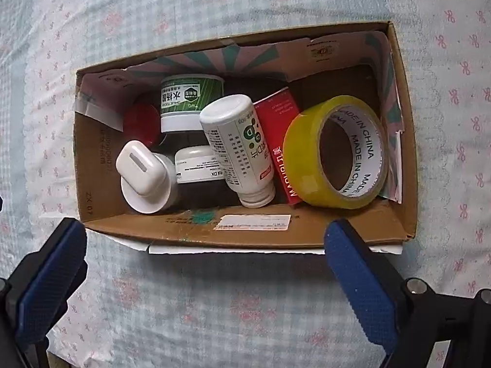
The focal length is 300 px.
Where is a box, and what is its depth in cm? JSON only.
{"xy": [328, 51], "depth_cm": 24.0}
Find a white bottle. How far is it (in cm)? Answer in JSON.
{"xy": [230, 121], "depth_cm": 24.4}
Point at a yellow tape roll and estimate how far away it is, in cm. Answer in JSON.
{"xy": [360, 124], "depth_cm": 24.9}
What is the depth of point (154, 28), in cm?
38.2
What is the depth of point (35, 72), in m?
0.496
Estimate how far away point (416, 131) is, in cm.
25.2
